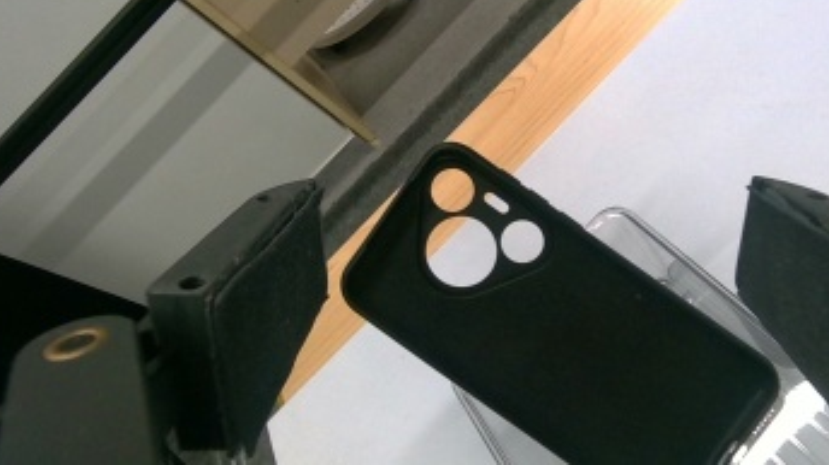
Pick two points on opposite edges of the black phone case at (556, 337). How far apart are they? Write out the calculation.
Real size ≈ 7.8 cm
Opposite edges: (501, 415), (616, 255)
Size in pixels = √((616 − 501)² + (415 − 255)²) = 197 px
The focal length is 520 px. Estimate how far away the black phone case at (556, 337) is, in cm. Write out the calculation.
Depth = focal length × real size ÷ size in pixels = 520 × 7.8 ÷ 197 = 20.6 cm
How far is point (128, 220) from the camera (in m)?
1.249
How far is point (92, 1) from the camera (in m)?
0.998
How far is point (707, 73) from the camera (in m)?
0.305
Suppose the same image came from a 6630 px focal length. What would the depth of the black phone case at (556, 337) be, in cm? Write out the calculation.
Depth = focal length × real size ÷ size in pixels = 6630 × 7.8 ÷ 197 = 262.5 cm
